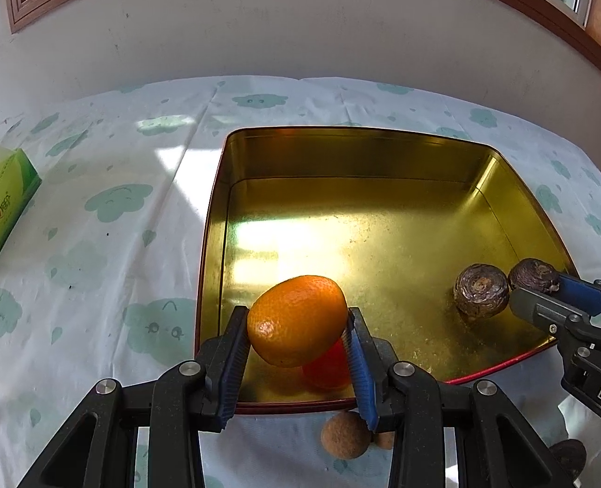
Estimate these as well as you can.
- Assess if point (285, 369) is at a larger distance from the camera than point (312, 329).
- Yes.
- Can you see a dimpled orange?
- Yes.
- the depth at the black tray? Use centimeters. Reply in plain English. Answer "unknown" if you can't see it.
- unknown
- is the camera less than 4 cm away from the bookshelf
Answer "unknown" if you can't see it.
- unknown
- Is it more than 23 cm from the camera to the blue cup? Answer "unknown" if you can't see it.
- unknown
- Find a glossy gold tin tray. Give the pixel, then the depth in centimeters. Answer "unknown" if you can't see it.
- (354, 147), 20.9 cm
